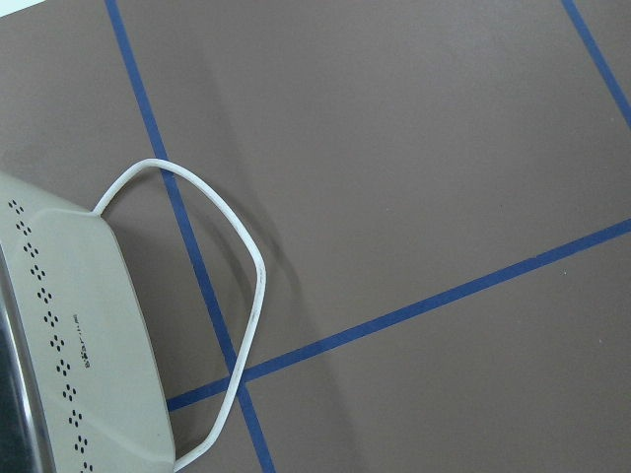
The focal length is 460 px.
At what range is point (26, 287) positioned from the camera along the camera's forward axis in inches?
9.25

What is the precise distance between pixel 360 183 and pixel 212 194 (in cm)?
12.9

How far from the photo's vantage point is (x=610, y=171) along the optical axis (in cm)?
39.9

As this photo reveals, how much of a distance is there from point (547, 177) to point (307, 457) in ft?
1.024

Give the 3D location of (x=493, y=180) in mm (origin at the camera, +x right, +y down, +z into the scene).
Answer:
(155, -50, 400)

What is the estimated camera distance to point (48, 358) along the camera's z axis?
9.13 inches

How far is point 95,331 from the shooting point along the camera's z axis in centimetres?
28.4

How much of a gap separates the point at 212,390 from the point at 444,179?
26.6 cm

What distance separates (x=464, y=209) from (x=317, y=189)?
12.9 cm

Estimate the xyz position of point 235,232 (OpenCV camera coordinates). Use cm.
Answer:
(-7.0, -0.6, 39.8)

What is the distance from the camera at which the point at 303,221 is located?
1.306ft

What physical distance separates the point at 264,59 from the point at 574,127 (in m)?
0.285

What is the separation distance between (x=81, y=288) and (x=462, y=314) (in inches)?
11.35

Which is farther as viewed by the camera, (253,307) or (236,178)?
(236,178)

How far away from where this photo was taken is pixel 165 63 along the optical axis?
16.69 inches

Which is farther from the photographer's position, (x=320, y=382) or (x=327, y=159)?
(x=327, y=159)

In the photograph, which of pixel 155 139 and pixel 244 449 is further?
pixel 155 139

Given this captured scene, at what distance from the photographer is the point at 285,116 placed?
41.3 cm

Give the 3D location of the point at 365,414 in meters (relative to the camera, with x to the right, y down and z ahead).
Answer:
(0.040, 0.143, 0.372)

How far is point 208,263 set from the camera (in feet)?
1.293

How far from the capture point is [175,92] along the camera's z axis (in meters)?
0.419
